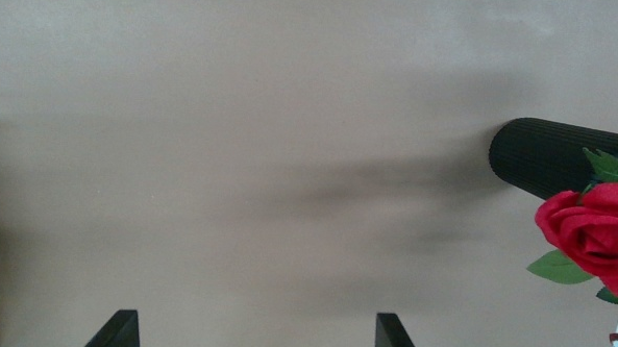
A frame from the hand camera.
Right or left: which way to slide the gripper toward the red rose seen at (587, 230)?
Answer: right
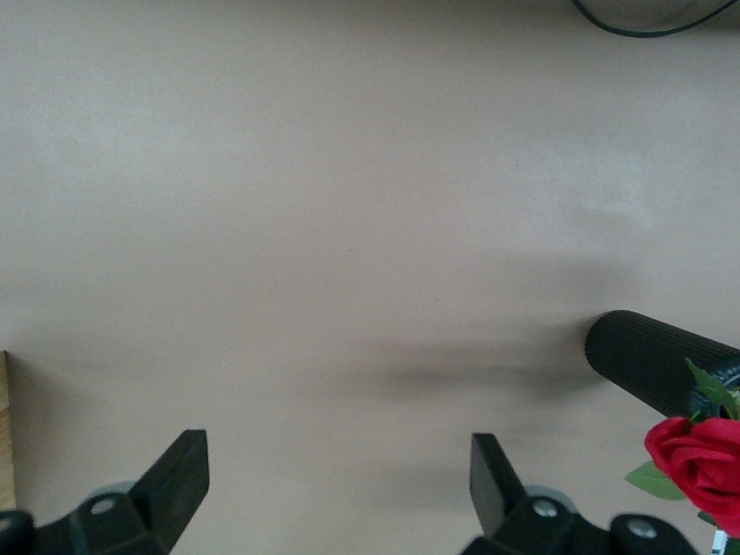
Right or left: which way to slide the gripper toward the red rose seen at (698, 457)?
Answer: right
